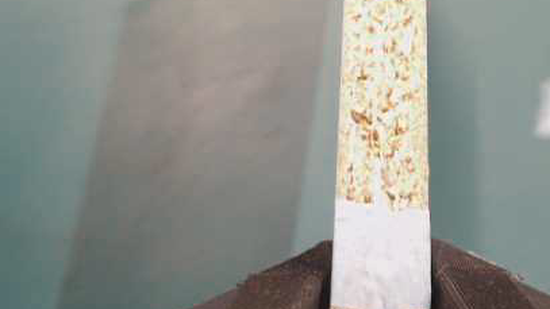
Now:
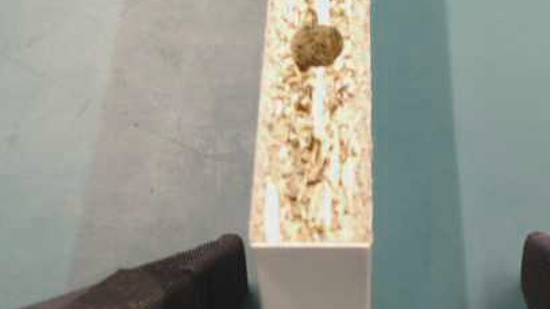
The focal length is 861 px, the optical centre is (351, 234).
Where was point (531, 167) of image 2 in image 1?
out of view
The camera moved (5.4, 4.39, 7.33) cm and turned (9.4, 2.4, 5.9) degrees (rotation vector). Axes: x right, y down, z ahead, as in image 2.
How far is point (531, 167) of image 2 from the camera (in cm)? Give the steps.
Same point in image 1: out of view, so can't triangulate
Depth ≈ 18.8 cm
